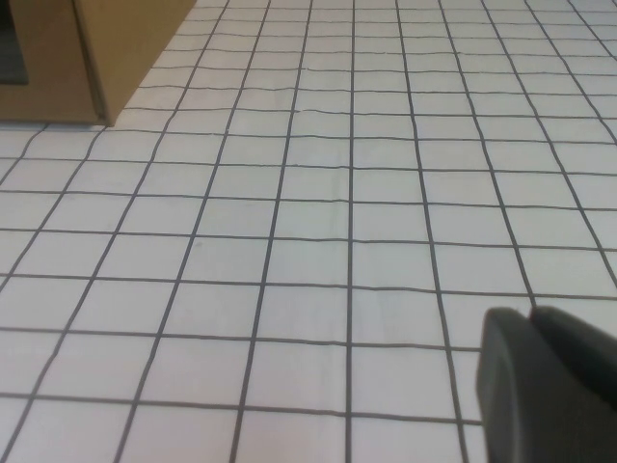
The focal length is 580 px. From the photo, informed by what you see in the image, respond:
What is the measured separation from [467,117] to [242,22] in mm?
289

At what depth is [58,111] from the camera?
452 millimetres

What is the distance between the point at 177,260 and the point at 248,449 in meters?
0.130

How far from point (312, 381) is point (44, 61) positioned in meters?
0.311

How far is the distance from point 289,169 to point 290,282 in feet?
0.373

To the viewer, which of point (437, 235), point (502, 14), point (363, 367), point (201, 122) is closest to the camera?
point (363, 367)

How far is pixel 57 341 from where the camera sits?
29.7 cm

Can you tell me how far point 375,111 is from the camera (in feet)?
1.560

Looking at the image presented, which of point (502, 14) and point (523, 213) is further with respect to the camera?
point (502, 14)

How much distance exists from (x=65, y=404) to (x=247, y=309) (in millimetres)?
98

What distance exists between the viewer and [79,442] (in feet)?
0.834

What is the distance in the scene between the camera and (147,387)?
0.275 m

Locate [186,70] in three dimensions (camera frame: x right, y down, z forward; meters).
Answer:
(-0.105, -0.155, 0.541)

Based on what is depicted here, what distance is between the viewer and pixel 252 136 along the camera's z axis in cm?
45.0

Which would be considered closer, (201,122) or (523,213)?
(523,213)

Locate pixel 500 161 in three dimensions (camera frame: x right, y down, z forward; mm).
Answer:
(142, -54, 415)

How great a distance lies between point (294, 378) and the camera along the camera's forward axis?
0.277 metres

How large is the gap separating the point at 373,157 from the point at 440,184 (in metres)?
0.055

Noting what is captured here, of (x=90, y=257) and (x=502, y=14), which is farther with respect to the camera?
(x=502, y=14)

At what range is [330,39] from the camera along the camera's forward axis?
592 millimetres

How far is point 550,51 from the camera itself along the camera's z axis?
55.6 centimetres

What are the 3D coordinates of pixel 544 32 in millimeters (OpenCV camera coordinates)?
(245, -208, 593)

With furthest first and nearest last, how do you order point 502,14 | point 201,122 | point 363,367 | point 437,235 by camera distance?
point 502,14 > point 201,122 > point 437,235 > point 363,367
